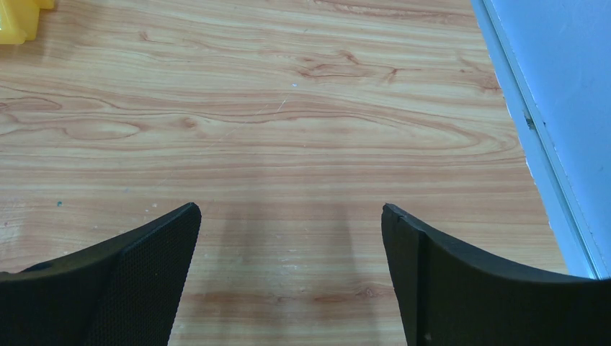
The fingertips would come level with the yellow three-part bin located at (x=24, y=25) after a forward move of 113 mm.
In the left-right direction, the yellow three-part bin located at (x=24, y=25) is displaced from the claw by 170 mm left.
